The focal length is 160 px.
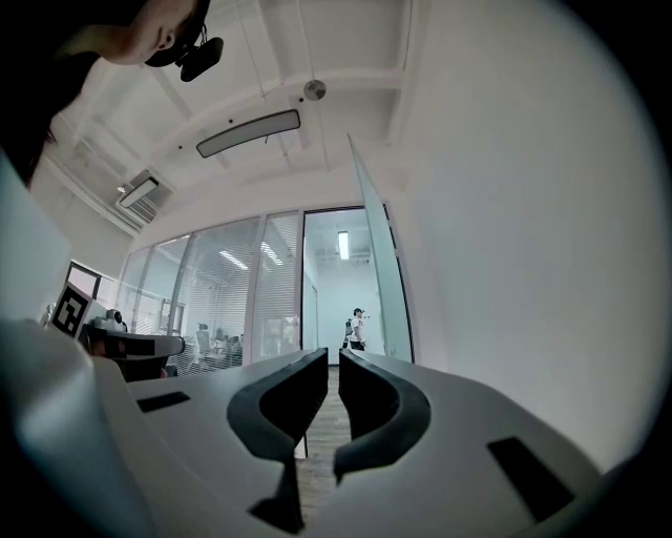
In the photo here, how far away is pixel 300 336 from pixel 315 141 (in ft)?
8.979

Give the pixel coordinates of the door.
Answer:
(378, 274)

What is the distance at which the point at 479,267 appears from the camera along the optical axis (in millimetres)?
764

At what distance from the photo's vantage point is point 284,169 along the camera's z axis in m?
2.011

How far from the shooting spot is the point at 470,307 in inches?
32.69

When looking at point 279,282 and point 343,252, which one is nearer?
point 279,282

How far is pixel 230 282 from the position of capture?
143.8 centimetres

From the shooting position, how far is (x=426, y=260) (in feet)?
4.412

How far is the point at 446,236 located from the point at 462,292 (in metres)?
0.443

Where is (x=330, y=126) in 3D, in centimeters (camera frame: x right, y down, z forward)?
(-7.2, -213.4, 190.5)

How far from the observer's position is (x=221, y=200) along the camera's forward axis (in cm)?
192.9

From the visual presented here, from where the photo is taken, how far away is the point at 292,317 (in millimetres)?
1284

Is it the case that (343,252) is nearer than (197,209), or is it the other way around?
(197,209)

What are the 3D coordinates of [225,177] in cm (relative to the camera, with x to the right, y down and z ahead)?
(-187.0, -157.3, 216.7)

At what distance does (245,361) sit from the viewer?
114.3 cm

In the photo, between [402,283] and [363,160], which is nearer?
[402,283]

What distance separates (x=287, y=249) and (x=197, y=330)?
1.271 metres

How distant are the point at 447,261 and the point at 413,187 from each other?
3.115 ft
